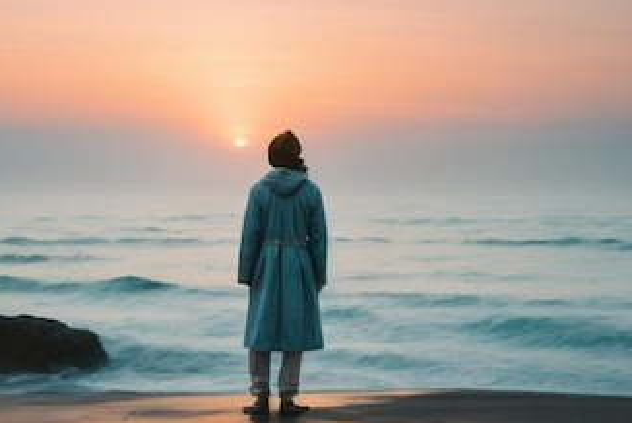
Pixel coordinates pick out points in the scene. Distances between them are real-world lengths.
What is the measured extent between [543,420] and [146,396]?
4047 millimetres

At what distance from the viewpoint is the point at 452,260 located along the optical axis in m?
43.5

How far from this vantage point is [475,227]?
61.0 m

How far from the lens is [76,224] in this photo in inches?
2734

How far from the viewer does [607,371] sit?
19647 mm

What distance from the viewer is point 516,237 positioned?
174 ft

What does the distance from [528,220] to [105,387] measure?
52.2 metres

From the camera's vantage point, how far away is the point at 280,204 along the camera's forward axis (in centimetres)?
983

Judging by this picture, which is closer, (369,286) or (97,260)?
(369,286)

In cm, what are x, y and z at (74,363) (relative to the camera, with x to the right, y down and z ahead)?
(-332, 210, 1668)

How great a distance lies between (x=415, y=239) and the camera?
54.5 meters

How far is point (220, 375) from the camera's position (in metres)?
17.5

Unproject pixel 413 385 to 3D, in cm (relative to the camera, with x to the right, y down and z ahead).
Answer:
(140, 248, 1749)

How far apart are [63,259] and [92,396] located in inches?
1443

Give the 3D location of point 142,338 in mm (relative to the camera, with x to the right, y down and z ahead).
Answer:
(-3165, 2317, 22128)

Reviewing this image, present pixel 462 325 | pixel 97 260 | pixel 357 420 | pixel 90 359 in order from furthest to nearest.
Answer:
1. pixel 97 260
2. pixel 462 325
3. pixel 90 359
4. pixel 357 420

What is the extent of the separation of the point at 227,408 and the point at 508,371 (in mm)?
9948

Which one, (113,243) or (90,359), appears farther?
(113,243)

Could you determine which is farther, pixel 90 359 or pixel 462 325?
pixel 462 325

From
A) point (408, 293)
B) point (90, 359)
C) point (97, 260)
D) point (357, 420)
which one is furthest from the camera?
point (97, 260)

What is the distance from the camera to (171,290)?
110 ft

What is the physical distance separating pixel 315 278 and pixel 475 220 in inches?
2315

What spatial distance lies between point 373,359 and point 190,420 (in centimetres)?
1151
